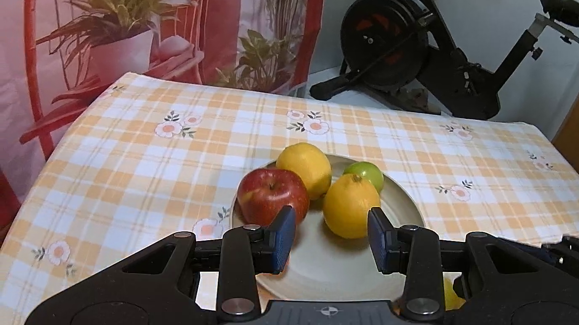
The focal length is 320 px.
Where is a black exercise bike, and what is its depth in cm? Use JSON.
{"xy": [386, 51], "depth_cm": 139.7}
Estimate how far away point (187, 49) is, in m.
0.64
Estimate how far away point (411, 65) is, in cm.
137.1
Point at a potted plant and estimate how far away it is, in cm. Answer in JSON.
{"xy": [118, 24], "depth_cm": 44.5}
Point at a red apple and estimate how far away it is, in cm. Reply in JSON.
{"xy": [267, 189], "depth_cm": 26.9}
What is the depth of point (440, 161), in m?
0.46
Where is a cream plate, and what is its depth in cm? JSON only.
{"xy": [328, 267], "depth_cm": 28.0}
